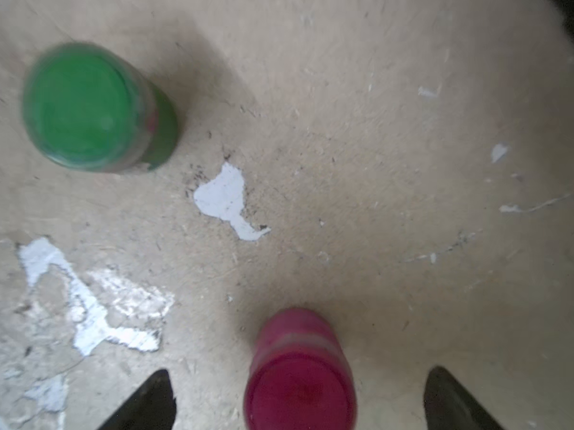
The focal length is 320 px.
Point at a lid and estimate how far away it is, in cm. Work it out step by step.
Position in the image: (301, 403)
Opposite edges: (245, 410), (355, 410)
Size in pixels = 355 - 245 = 110 px
Real size ≈ 3.4 cm
Depth = focal length · real size / size in pixels = 320 · 3.4 / 110 = 9.9 cm
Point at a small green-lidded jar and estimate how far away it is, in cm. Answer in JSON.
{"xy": [100, 123], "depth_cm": 8.9}
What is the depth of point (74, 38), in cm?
12.1
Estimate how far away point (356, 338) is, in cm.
13.0
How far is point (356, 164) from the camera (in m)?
0.128
